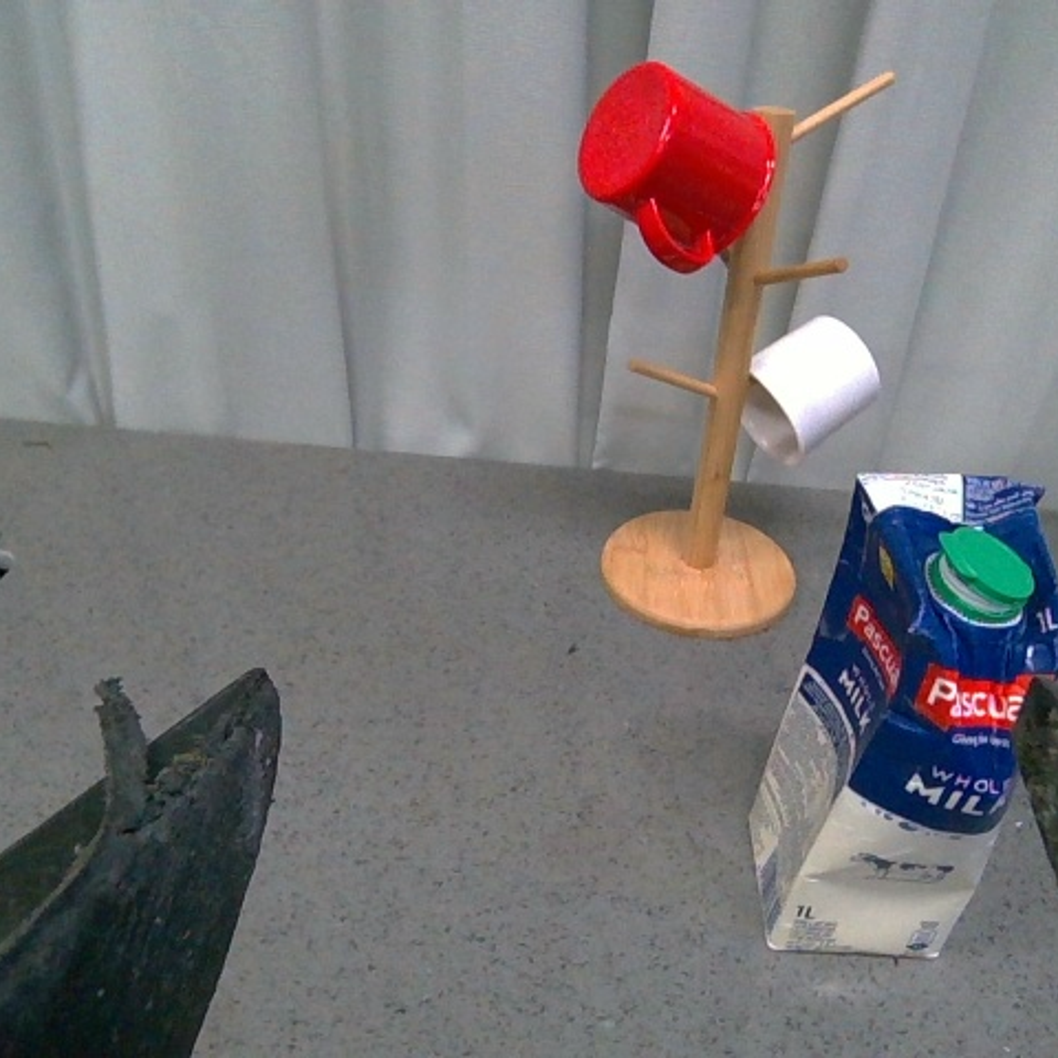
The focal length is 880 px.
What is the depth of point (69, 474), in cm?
66.6
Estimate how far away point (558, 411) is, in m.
0.693
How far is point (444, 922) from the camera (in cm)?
37.9
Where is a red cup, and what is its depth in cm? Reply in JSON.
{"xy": [679, 159], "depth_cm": 39.8}
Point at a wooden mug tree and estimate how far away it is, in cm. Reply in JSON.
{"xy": [695, 571], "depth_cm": 58.6}
